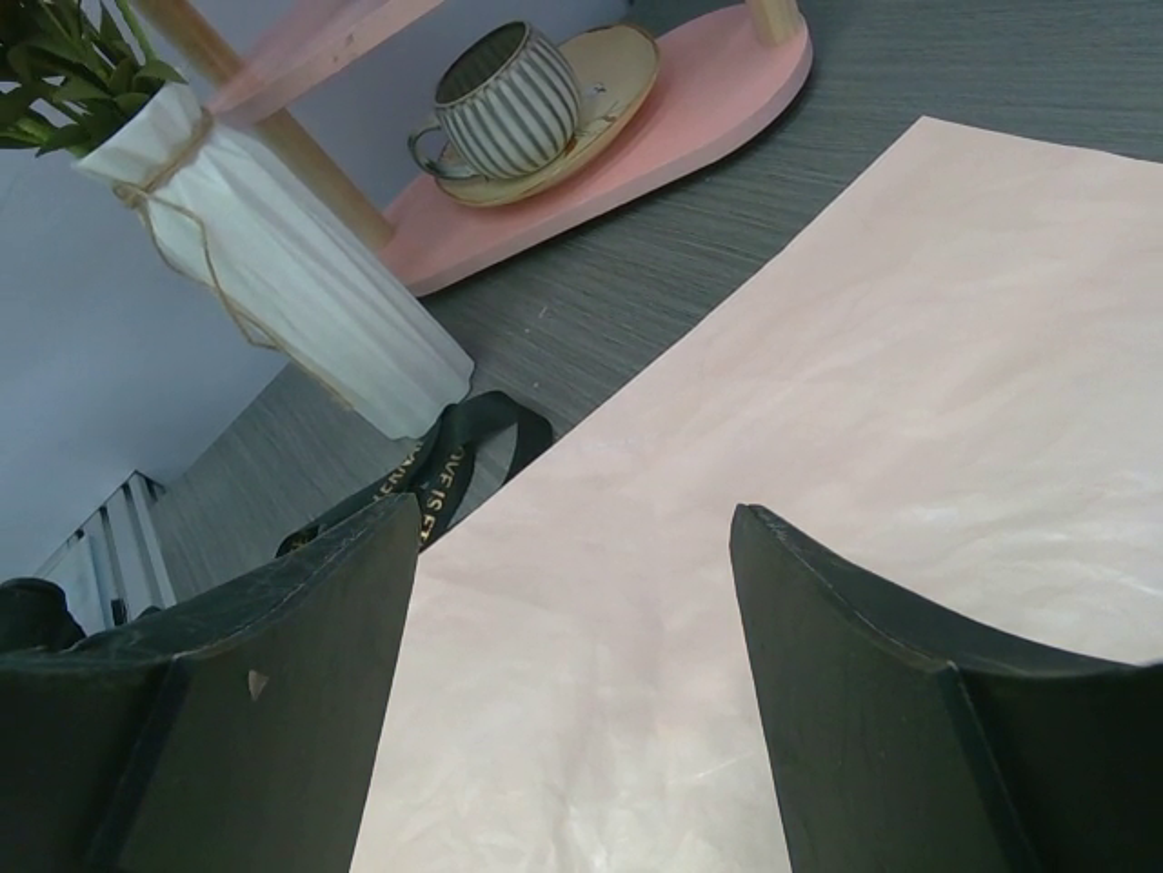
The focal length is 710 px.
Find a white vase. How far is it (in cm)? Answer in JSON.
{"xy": [293, 271], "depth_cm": 38.0}
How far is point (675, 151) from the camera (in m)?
0.47
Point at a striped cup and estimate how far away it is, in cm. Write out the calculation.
Location: (511, 95)
Endpoints: (439, 177), (561, 54)
Apparent span = sqrt((561 - 439)^2 + (177 - 54)^2) = 173 px
True span ≈ 12.4 cm
Depth = focal length * true span / apparent span = 710 * 12.4 / 173 = 50.9 cm
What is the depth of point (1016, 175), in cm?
35.6
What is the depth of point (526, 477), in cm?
39.3
